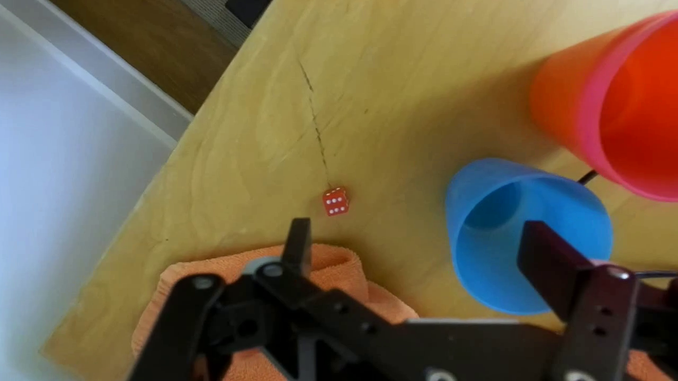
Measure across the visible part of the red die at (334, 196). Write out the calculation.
Real size ≈ 1.9 cm
Edge pixels: (332, 187), (338, 214)
Size in pixels = √((338 − 332)² + (214 − 187)²) = 28 px
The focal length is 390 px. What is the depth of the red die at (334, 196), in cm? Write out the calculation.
Depth = focal length × real size / size in pixels = 390 × 1.9 / 28 = 26.5 cm
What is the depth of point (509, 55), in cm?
24.5
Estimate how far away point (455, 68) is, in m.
0.250
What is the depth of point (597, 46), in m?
0.175
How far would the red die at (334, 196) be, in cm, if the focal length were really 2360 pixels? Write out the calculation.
Depth = focal length × real size / size in pixels = 2360 × 1.9 / 28 = 160.1 cm
